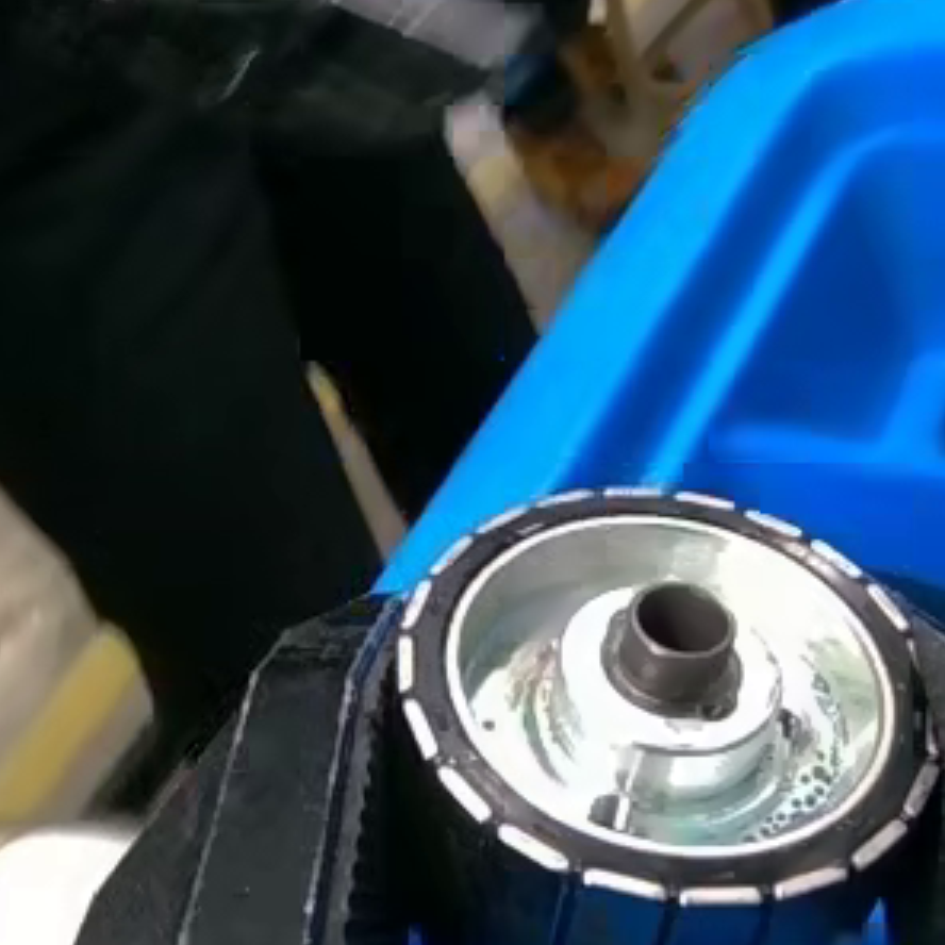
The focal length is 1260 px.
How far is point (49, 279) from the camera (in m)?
0.47
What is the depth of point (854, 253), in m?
0.17
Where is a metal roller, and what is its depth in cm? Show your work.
Position in the image: (665, 703)
Opposite edges: (418, 796), (931, 753)
Size in pixels = √((931 − 418)² + (796 − 753)²) = 515 px
True size ≈ 3.1 cm
Depth = focal length × true size ÷ size in pixels = 1260 × 3.1 ÷ 515 = 7.6 cm
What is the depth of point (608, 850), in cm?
7.1
